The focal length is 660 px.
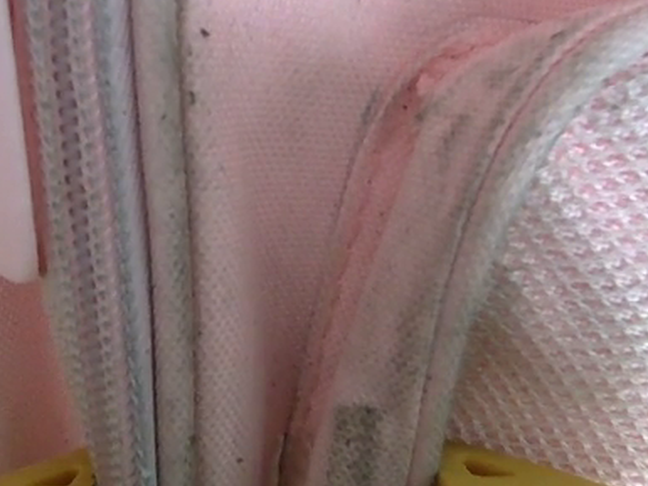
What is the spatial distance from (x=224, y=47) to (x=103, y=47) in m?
0.01

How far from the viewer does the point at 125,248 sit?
0.07 metres

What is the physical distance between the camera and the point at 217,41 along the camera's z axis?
7.8 cm

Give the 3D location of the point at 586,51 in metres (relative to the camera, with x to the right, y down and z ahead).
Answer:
(0.031, -0.023, 0.081)

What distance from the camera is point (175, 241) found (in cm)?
7.8

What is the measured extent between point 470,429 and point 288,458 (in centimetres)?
2.5

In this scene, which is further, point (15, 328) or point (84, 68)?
point (15, 328)

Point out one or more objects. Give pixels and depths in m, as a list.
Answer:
- student bag (266, 83): 0.085 m

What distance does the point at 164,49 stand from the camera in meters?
0.07

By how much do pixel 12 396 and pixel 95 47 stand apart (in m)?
0.05

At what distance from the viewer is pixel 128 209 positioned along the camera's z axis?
0.245 feet

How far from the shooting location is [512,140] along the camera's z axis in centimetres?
8.0

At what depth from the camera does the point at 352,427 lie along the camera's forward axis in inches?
3.36

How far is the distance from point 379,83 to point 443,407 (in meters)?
0.04

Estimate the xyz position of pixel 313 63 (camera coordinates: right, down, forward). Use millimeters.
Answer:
(-1, -24, 89)

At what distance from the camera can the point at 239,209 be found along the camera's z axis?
84 mm
